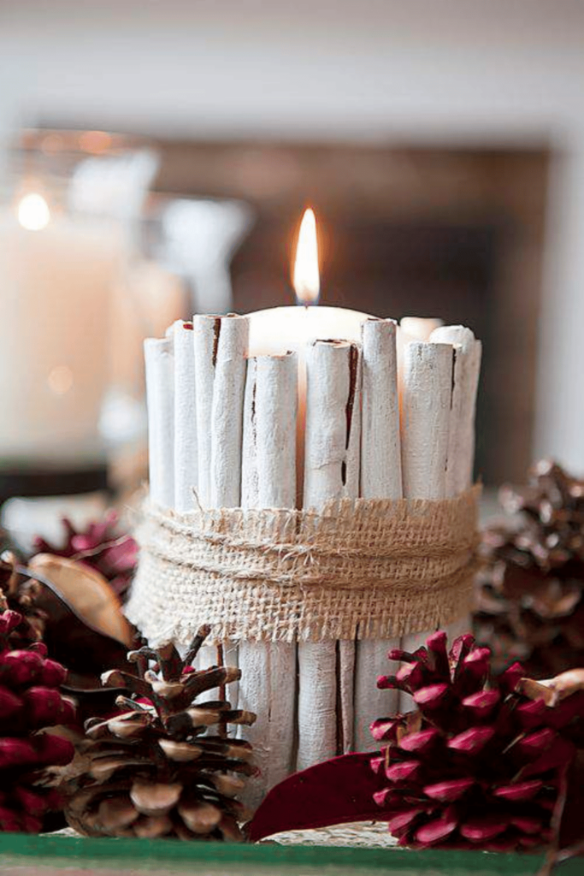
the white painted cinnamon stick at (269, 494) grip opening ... 0.4 inches.
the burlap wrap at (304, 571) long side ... 3.1 inches.
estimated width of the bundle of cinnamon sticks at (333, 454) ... 2.9 inches.
